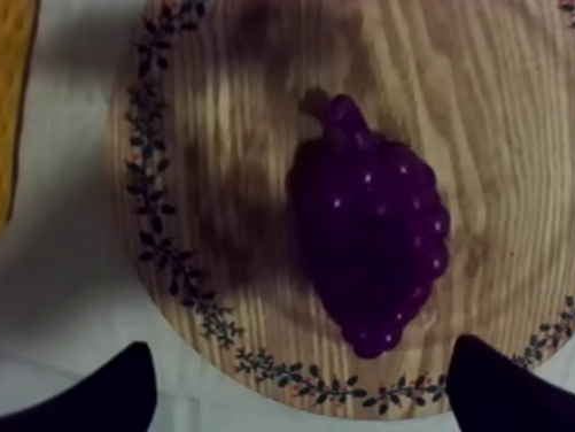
Question: width of the grapes at <371, 241>? Round it.
Answer: The width across the grapes at <371, 241> works out to 3 inches.

